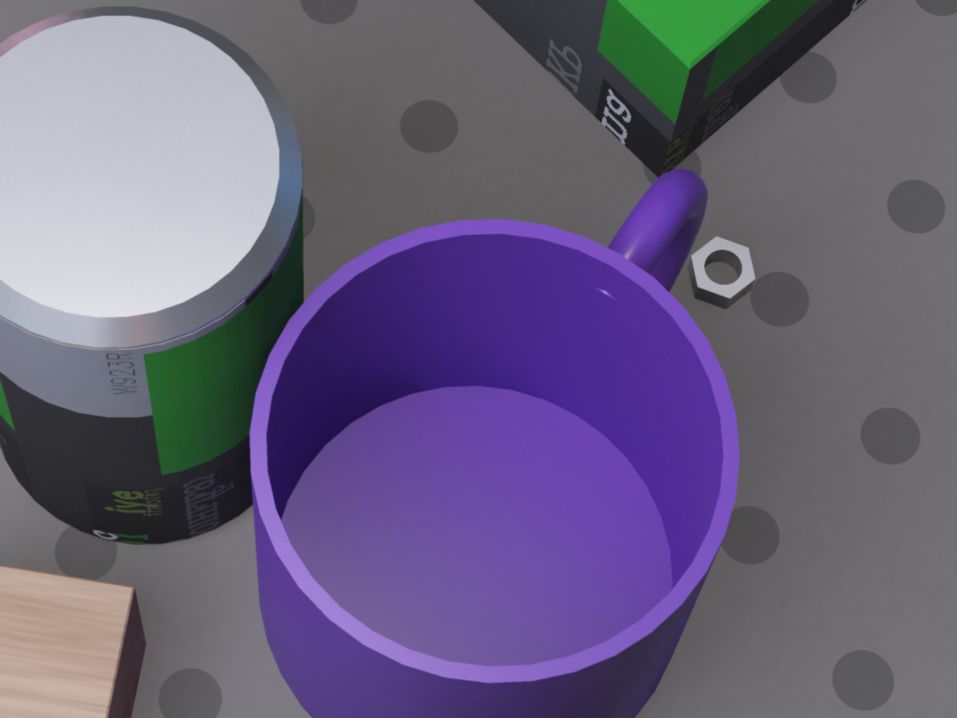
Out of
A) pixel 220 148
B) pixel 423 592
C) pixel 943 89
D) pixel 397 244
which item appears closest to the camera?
pixel 220 148

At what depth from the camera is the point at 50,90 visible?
1.692ft

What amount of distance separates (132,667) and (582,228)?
0.142 meters

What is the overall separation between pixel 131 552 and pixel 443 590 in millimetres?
66

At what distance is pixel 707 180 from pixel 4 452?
16.7 centimetres

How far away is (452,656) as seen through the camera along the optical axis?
1.983 ft

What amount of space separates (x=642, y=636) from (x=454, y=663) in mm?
34

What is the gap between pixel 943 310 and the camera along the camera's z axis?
0.642 metres

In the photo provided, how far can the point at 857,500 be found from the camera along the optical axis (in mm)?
626

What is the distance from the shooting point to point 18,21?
65.6cm

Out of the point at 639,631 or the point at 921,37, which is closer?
the point at 639,631

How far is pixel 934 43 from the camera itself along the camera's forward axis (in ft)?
2.185

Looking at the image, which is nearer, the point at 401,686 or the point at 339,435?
the point at 401,686

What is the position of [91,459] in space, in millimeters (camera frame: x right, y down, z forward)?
(-74, 19, 560)

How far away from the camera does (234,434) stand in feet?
1.854

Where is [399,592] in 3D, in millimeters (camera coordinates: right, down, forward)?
(-16, 49, 609)

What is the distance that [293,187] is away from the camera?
1.688 ft

